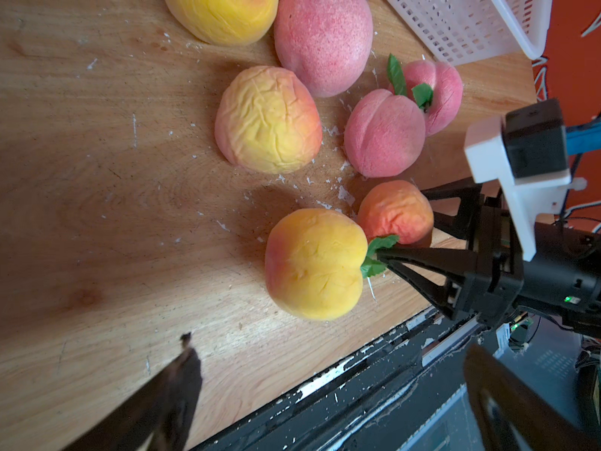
Input: move needed by the fingertips to reach the basket at (466, 30), gripper frame
[centimeters] No need to be exact. Spell it out.
Output: Sixteen centimetres to the right, fourteen centimetres up, twenty-nine centimetres forward.
Input: Would moving the gripper 7 centimetres in its pointing direction leave it still before the yellow-orange peach at (396, 212)?
Output: Yes.
Input: how do i move the hand so it points straight at the leaf at (396, 77), left/right and up/down
[centimeters] No need to be exact. Spell it out.
Output: Seven centimetres to the right, nine centimetres up.
Input: Is the leaf at (396, 77) still farther away than 30 centimetres along the line the tool tip is pointing?
Output: No.
Input: am i left of the yellow-orange peach at (396, 212)
Output: Yes.
Input: Quick sanity check: is the yellow peach at (316, 251) closer than 3 centimetres to the end effector tips?
Output: No.
